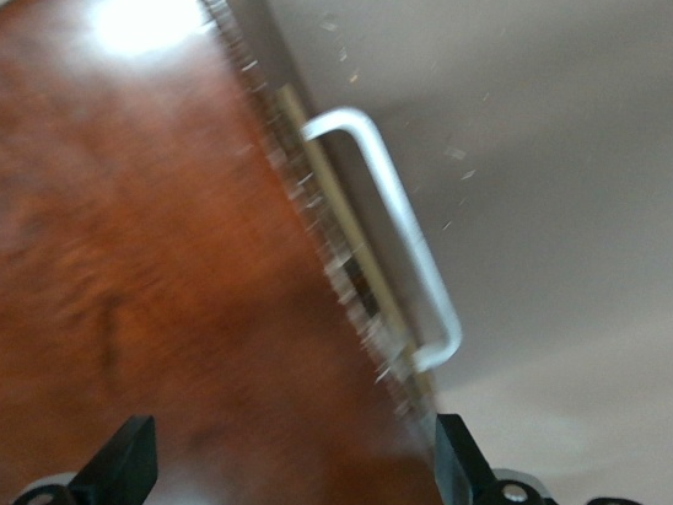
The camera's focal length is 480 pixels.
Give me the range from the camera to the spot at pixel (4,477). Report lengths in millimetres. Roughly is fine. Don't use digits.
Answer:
two hundred sixty-five millimetres
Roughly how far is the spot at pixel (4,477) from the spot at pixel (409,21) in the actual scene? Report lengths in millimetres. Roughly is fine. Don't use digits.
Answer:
three hundred ninety-nine millimetres
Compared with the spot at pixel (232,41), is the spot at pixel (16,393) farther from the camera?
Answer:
yes
